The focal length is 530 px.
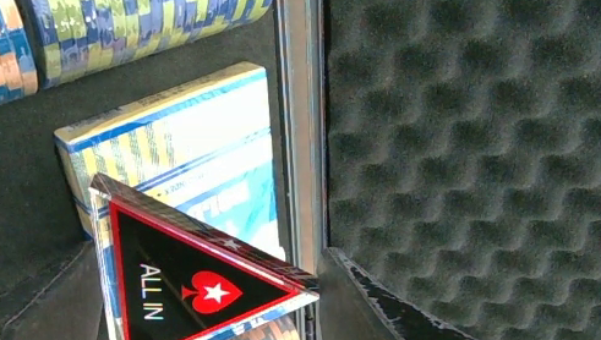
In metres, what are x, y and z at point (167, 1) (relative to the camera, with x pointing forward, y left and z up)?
(0.122, 0.032, 0.040)

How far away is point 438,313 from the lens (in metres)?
0.27

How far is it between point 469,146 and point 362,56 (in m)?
0.06

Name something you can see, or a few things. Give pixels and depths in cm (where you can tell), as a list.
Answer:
- triangular button (189, 292)
- card deck (189, 136): 15.0 cm

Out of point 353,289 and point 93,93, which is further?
point 93,93

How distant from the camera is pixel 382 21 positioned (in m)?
0.19

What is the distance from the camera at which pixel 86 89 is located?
0.13 meters

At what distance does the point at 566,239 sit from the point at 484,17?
110mm

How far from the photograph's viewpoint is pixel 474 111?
0.21m

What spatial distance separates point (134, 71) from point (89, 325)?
6.7cm

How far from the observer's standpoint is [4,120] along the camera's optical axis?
12.0cm

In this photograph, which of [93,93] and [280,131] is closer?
[93,93]

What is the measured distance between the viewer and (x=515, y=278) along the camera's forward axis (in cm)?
25.6

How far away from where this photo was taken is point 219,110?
0.508 ft

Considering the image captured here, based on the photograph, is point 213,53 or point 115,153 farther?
point 213,53

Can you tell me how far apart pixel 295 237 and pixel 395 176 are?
0.05 metres

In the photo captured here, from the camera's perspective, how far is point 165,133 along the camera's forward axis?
0.14 meters

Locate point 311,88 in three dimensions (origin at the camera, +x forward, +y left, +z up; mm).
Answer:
(183, -3, 28)
